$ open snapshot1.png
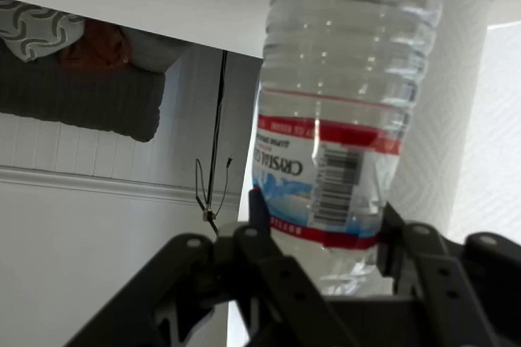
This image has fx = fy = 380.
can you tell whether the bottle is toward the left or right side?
Right.
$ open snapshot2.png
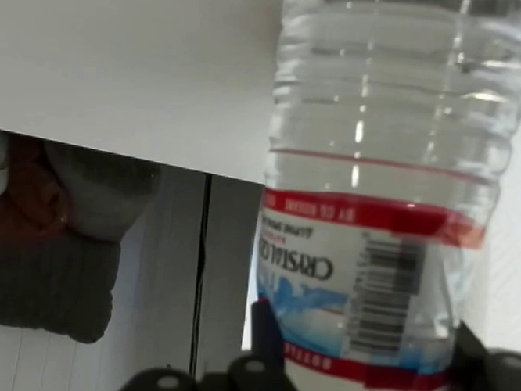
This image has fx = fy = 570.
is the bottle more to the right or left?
Right.
